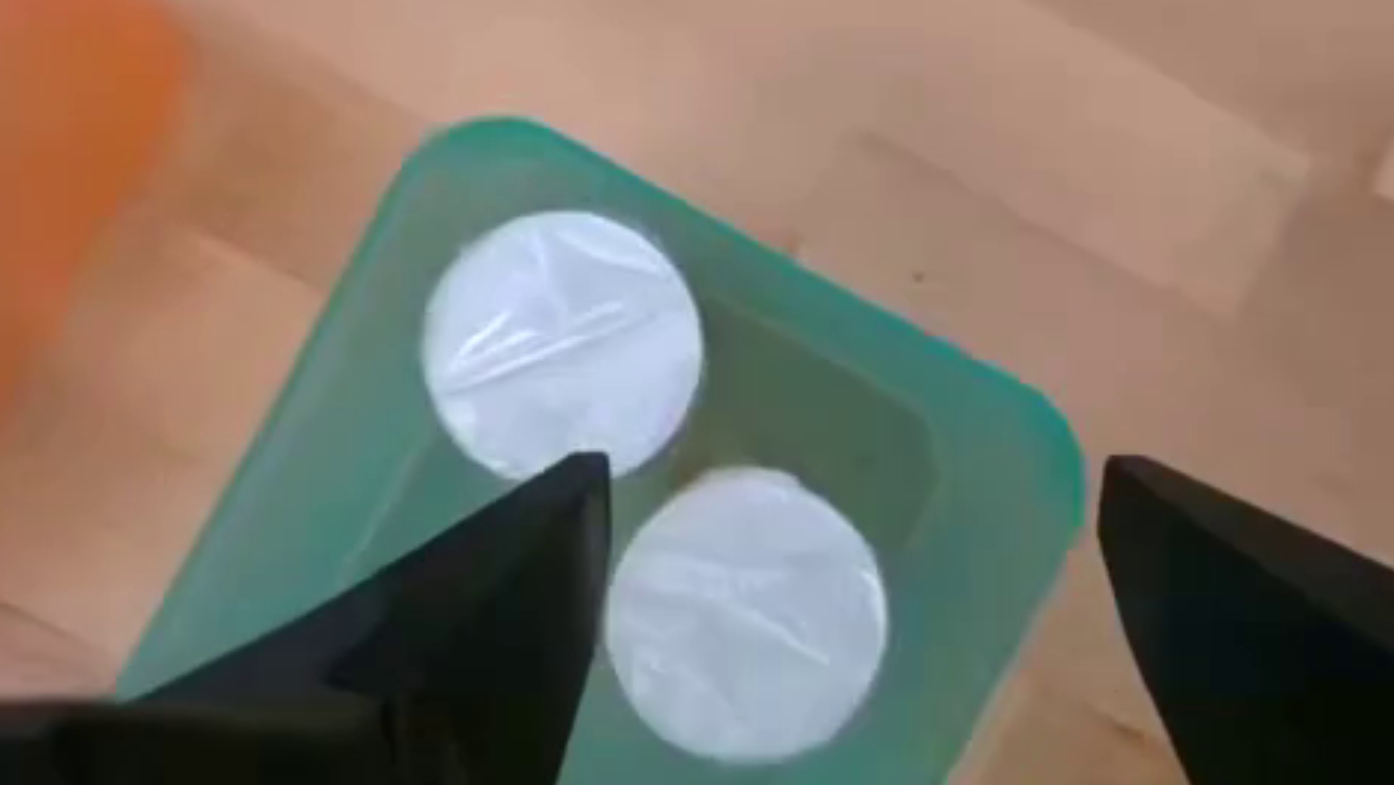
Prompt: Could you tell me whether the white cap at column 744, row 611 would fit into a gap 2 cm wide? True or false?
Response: False

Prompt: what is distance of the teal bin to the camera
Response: Around 22.5 cm

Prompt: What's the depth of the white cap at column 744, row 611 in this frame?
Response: Around 15.3 cm

